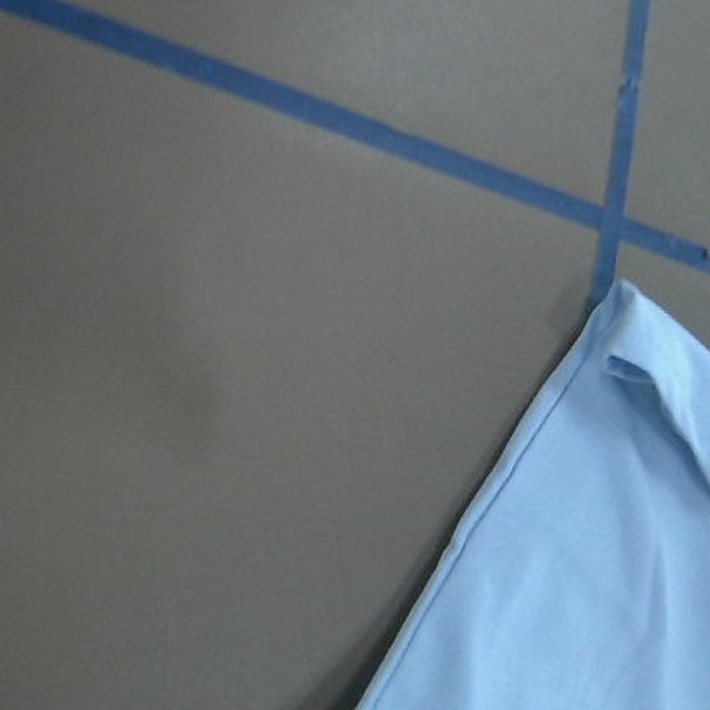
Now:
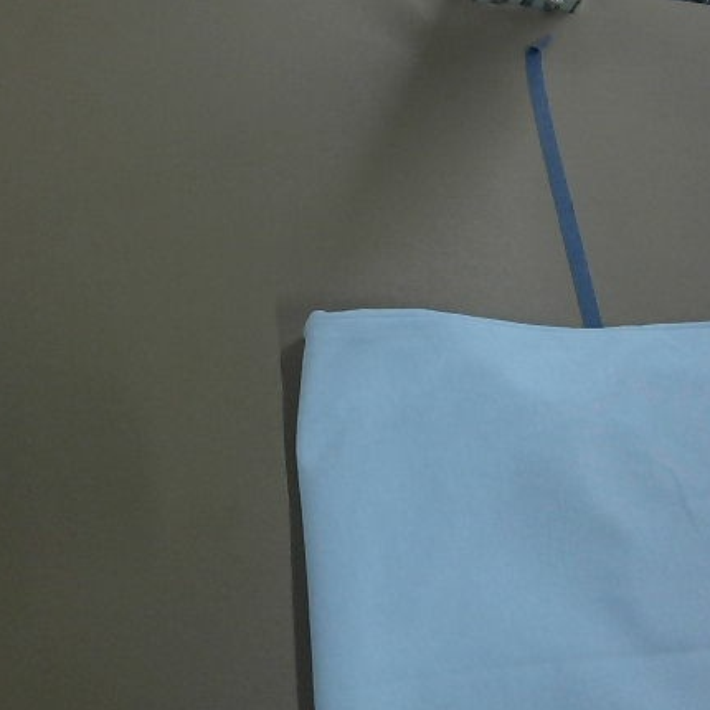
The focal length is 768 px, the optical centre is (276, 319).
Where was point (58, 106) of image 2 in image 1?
out of view
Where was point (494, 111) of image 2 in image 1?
out of view
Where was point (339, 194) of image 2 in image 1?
out of view
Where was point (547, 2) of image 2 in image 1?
out of view
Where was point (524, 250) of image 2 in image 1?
out of view
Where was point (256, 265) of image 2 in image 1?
out of view
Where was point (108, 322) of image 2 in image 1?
out of view
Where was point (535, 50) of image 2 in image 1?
out of view
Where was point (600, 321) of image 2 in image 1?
out of view
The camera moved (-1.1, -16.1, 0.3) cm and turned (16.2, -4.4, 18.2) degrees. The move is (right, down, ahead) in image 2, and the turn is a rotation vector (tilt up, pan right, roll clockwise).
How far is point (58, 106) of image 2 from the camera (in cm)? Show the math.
In image 1: out of view, so can't triangulate
Depth by eye ~ 35.6 cm
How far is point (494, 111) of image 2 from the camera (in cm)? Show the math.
In image 1: out of view, so can't triangulate
Depth by eye ~ 40.8 cm
